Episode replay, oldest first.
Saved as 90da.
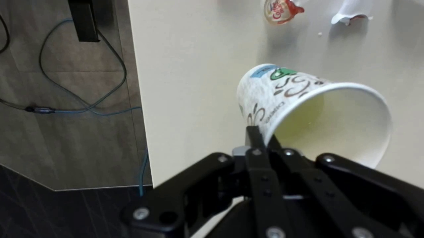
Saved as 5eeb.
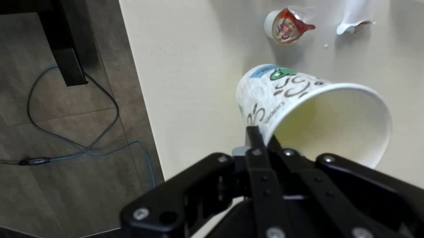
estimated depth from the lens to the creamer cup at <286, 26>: 22.0 cm
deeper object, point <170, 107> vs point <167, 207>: point <170, 107>
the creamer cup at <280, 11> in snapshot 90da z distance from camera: 22.4 cm
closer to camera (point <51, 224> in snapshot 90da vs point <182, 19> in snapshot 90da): point <182, 19> in snapshot 90da
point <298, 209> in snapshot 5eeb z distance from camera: 9.0 cm
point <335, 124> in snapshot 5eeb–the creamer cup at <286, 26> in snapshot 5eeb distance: 9.7 cm
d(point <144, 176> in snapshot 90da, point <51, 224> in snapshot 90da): 68.2 cm
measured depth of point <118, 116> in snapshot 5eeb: 109.8 cm
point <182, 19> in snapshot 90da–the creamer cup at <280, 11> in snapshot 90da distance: 10.0 cm
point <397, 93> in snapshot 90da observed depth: 32.9 cm
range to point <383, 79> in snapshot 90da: 31.6 cm
